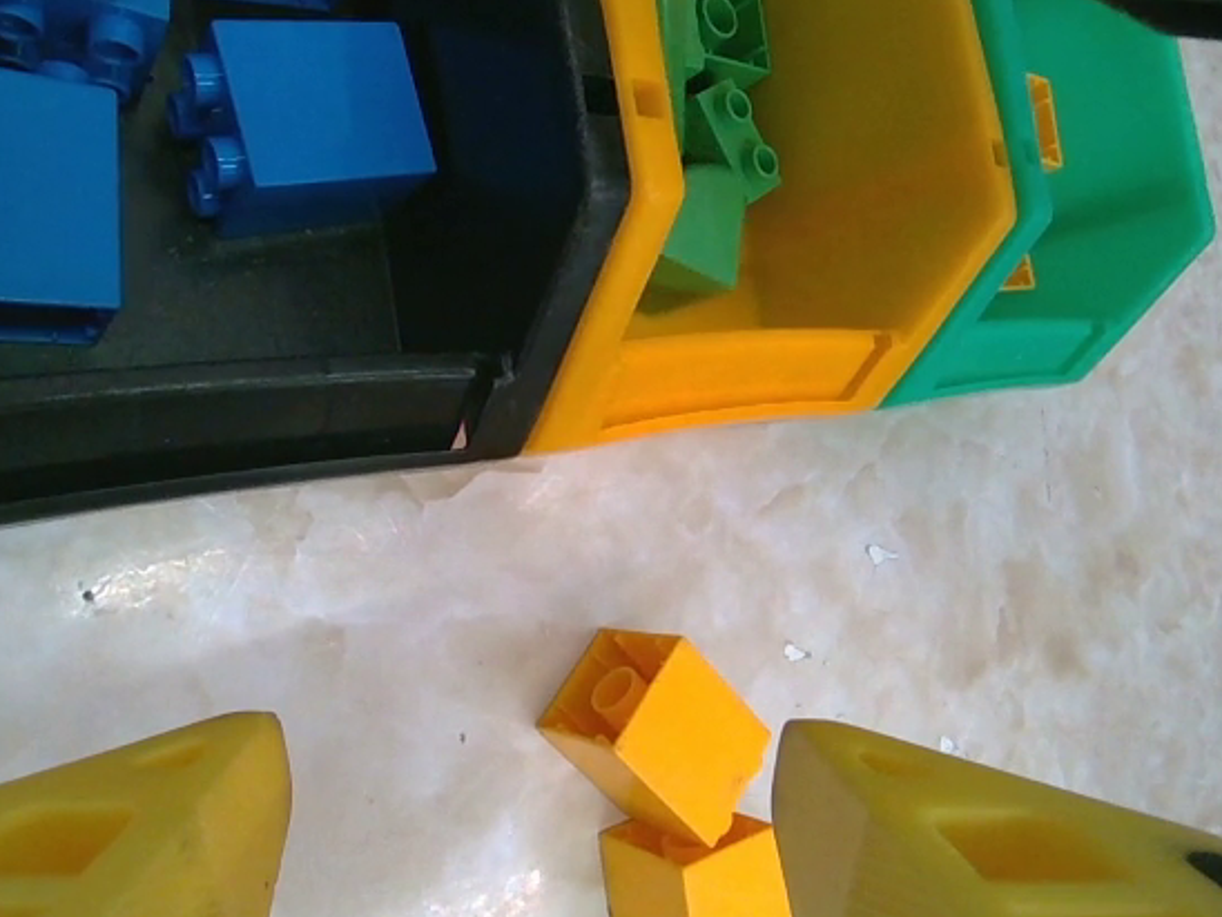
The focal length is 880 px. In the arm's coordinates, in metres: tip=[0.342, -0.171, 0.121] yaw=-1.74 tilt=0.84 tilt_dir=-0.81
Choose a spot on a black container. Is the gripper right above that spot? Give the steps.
Black container: pixel (16, 427)
Where the gripper would land: (245, 684)
Error right in the image ≈ -0.049 m
Error up in the image ≈ 0.041 m
Image right, in the arm's axes = (cos(yaw), sin(yaw)) = (cos(-1.74), sin(-1.74)) = (-0.168, -0.986)
Image up, in the arm's axes = (-sin(yaw), cos(yaw)) = (0.986, -0.168)
Move = error right × image right + error up × image up = -0.049 × (-0.168, -0.986) + 0.041 × (0.986, -0.168) = (0.049, 0.041) m
Target = tip + move = (0.342, -0.171) + (0.049, 0.041) = (0.391, -0.130) m
Distance to move = √(0.049² + 0.041²) = 0.064 m
Lined up (within 0.02 m)? 0.064 ≥ 0.02, so no
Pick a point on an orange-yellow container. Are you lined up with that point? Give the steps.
Orange-yellow container: pixel (888, 210)
Where the gripper would land: (245, 684)
Error right in the image ≈ 0.145 m
Error up in the image ≈ 0.119 m
Image right, in the arm's axes = (cos(yaw), sin(yaw)) = (cos(-1.74), sin(-1.74)) = (-0.168, -0.986)
Image up, in the arm's axes = (-sin(yaw), cos(yaw)) = (0.986, -0.168)
Move = error right × image right + error up × image up = 0.145 × (-0.168, -0.986) + 0.119 × (0.986, -0.168) = (0.093, -0.163) m
Target = tip + move = (0.342, -0.171) + (0.093, -0.163) = (0.435, -0.334) m
Distance to move = √(0.093² + (-0.163)²) = 0.188 m
Lined up (within 0.02 m)? 0.188 ≥ 0.02, so no
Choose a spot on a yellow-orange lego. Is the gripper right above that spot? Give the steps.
Yellow-orange lego: pixel (645, 717)
Where the gripper would land: (245, 684)
Error right in the image ≈ 0.079 m
Error up in the image ≈ -0.008 m
Image right, in the arm's axes = (cos(yaw), sin(yaw)) = (cos(-1.74), sin(-1.74)) = (-0.168, -0.986)
Image up, in the arm's axes = (-sin(yaw), cos(yaw)) = (0.986, -0.168)
Move = error right × image right + error up × image up = 0.079 × (-0.168, -0.986) + (-0.008) × (0.986, -0.168) = (-0.021, -0.077) m
Target = tip + move = (0.342, -0.171) + (-0.021, -0.077) = (0.321, -0.248) m
Distance to move = √((-0.021)² + (-0.077)²) = 0.080 m
Lined up (within 0.02 m)? 0.080 ≥ 0.02, so no
